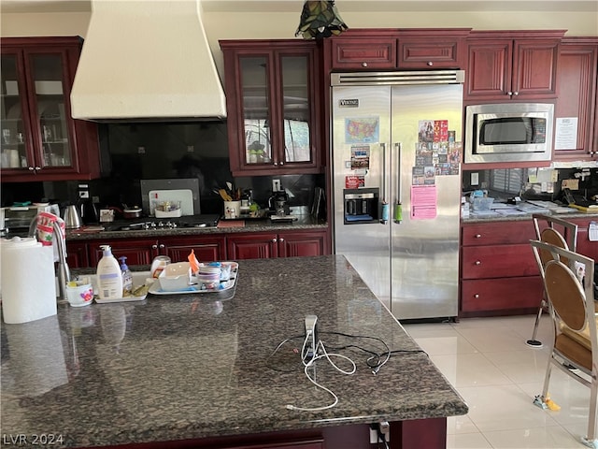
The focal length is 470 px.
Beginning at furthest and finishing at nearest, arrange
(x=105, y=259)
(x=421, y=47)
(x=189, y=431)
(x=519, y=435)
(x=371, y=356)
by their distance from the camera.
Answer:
(x=421, y=47), (x=519, y=435), (x=105, y=259), (x=371, y=356), (x=189, y=431)

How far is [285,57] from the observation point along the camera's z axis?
3676 millimetres

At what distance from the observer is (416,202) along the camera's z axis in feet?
12.0

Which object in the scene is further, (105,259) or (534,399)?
(534,399)

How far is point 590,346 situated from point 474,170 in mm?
2209

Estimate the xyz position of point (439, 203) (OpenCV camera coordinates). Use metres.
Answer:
(1.10, -0.16, 3.66)

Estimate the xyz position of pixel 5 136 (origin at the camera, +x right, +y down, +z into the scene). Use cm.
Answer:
(-227, -68, 361)

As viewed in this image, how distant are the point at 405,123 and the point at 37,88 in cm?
282

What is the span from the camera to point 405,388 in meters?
1.16

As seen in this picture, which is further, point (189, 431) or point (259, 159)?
point (259, 159)

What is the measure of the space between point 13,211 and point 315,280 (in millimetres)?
2761

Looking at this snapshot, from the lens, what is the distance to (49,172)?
365 centimetres

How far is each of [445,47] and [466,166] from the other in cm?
94

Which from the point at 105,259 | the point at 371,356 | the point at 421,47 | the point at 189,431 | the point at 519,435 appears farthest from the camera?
the point at 421,47

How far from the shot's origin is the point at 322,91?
3.59m

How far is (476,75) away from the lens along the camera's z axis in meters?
3.71

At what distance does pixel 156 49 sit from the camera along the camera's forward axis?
7.45 feet

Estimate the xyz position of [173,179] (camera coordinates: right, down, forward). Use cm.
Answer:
(-108, -39, 403)

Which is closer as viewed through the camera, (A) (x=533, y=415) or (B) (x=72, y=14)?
(A) (x=533, y=415)

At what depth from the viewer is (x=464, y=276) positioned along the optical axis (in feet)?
12.5

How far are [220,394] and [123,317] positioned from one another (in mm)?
719

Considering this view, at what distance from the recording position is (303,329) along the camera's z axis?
1.54 m

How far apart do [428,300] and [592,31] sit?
288 centimetres
